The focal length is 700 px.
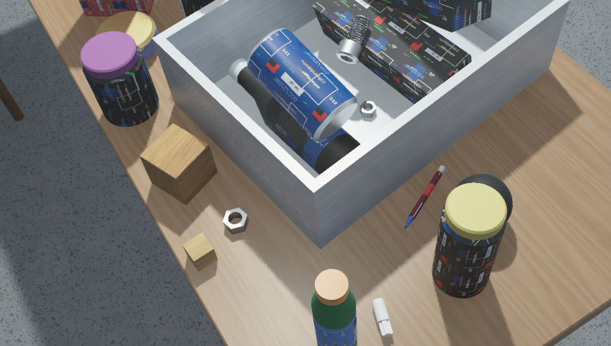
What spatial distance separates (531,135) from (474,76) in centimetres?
13.9

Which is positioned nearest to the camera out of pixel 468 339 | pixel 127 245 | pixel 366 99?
pixel 468 339

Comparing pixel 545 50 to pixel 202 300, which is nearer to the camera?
pixel 202 300

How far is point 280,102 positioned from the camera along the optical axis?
78.5 centimetres

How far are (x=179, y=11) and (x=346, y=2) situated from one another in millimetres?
270

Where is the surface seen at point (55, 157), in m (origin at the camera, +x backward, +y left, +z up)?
(-1.813, 0.649, 0.040)

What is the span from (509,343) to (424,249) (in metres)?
0.136

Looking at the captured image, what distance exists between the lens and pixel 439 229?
0.681m

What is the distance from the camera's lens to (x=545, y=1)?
0.841 meters

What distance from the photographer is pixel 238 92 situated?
0.935m

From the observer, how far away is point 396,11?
0.890m

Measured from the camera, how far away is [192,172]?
2.682 feet

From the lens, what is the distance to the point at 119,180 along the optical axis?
1757 millimetres

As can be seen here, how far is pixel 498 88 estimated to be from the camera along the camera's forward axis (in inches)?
33.38

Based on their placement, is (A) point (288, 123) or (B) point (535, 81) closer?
(A) point (288, 123)

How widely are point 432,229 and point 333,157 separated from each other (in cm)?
14.1

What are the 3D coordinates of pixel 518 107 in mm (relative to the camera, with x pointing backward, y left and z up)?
(-890, -272, 83)

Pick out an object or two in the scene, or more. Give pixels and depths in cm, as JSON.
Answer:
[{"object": "plug", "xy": [382, 317], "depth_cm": 73.0}, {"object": "jar", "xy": [468, 239], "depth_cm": 64.8}, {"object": "box", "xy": [395, 45], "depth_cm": 87.0}, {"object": "bolt", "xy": [354, 42], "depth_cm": 86.2}]
